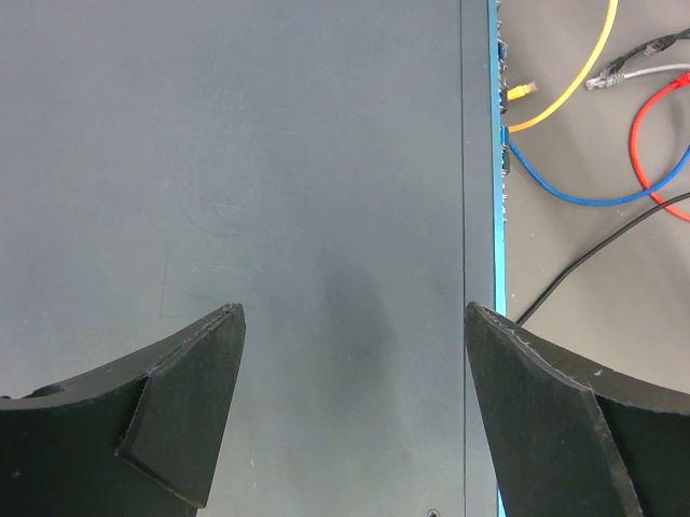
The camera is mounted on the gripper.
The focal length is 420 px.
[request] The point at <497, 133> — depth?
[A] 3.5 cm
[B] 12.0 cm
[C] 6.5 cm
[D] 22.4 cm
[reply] D
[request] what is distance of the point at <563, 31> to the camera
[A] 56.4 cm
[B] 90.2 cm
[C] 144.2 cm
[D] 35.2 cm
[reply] A
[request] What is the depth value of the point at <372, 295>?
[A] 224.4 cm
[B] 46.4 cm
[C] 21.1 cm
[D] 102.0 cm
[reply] C
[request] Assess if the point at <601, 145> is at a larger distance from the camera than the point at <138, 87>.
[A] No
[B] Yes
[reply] B
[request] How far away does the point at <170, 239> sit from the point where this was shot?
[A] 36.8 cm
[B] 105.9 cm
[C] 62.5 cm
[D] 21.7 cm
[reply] D
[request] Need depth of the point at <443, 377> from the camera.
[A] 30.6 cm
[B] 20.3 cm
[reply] B
